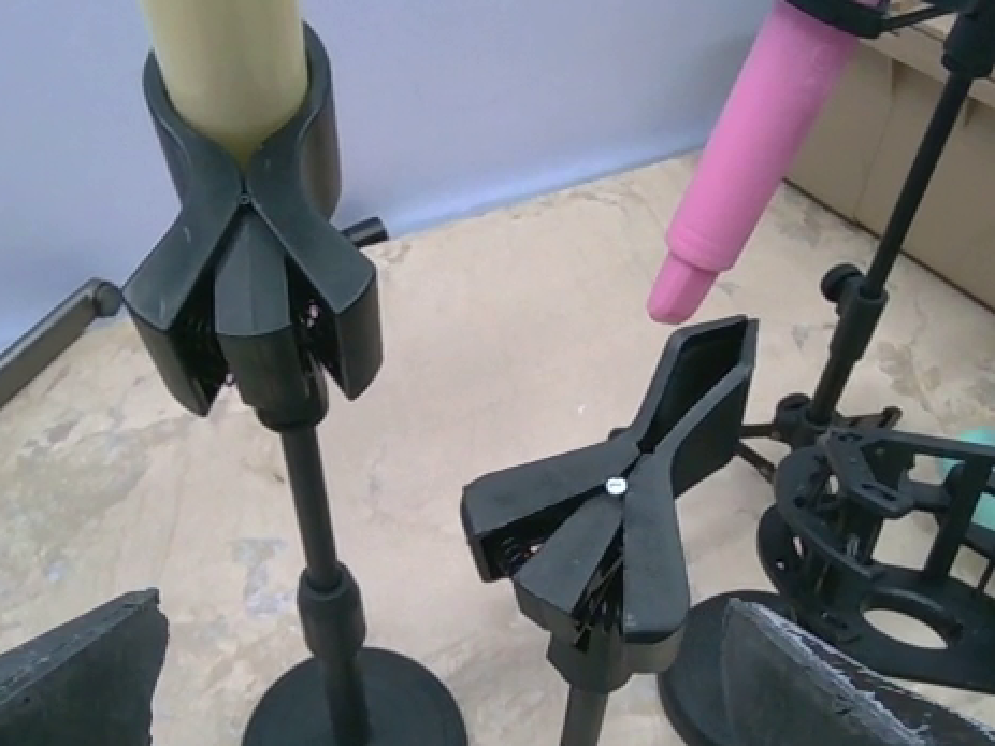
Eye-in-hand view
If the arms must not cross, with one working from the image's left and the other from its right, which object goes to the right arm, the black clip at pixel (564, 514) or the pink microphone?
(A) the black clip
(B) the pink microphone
(B)
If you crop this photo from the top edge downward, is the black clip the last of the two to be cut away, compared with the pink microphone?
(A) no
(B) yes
(B)
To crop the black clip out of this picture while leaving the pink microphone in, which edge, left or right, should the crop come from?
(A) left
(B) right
(A)
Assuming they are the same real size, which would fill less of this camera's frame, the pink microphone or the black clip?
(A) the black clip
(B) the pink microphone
(B)
